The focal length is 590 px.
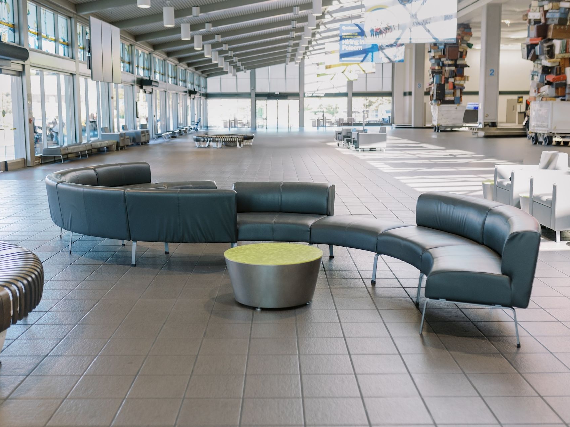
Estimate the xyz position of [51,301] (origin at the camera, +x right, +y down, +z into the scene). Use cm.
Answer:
(-164, 62, 419)

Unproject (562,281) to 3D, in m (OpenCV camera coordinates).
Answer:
(2.18, 0.53, 4.63)

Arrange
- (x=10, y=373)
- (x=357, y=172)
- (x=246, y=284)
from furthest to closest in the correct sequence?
(x=357, y=172) → (x=246, y=284) → (x=10, y=373)

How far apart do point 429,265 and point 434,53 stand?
27.3 meters

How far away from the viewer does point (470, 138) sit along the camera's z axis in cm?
2417

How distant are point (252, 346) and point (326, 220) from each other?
2010 mm

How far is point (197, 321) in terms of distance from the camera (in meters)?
3.78

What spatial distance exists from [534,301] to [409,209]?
3.73m

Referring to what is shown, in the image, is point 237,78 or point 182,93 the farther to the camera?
point 237,78

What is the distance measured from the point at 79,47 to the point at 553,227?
48.5 feet

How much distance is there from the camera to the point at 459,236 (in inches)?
176

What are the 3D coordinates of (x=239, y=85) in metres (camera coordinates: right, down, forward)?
(-3.25, -9.11, 42.12)

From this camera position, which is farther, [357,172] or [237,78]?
[237,78]

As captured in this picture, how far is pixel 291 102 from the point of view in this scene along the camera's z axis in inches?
1666

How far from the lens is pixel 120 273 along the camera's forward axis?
4.93 m

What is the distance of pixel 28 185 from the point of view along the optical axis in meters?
10.4

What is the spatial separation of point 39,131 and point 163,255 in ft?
36.0

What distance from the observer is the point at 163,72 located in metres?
29.2

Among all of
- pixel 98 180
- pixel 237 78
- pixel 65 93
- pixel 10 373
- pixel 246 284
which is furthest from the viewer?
pixel 237 78

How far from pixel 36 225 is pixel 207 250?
2.43 metres

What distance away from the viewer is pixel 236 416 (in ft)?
8.45

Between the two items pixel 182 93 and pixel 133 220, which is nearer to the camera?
pixel 133 220

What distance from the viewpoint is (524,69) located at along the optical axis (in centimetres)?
3877
